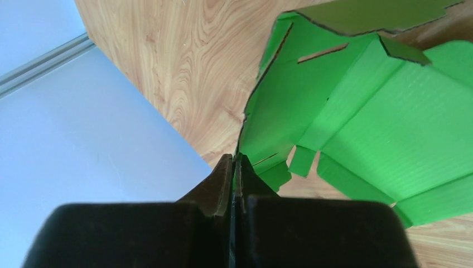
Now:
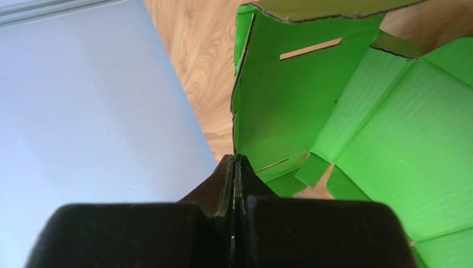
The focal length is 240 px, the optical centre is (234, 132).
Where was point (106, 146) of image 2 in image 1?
hidden
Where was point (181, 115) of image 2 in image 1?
[172, 148]
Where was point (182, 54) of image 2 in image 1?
[155, 84]
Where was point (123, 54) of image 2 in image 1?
[96, 106]
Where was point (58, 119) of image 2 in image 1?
[47, 193]
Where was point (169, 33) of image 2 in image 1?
[135, 69]
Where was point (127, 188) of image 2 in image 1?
hidden
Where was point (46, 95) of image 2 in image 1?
[26, 173]
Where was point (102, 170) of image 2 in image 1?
hidden
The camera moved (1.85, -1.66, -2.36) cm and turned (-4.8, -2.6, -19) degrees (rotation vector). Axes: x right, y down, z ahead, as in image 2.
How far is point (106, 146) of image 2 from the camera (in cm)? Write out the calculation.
In image 1: hidden, so can't triangulate
Estimated depth ≈ 64.7 cm
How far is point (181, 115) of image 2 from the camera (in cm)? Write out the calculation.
In image 1: (172, 148)
Lens distortion: small
Without the rotation = (172, 148) rotated by (4.8, 2.6, 19) degrees = (185, 109)
Parallax in y = 109 − 115 = -6 px, too small to triangulate
Estimated depth ≈ 70.9 cm
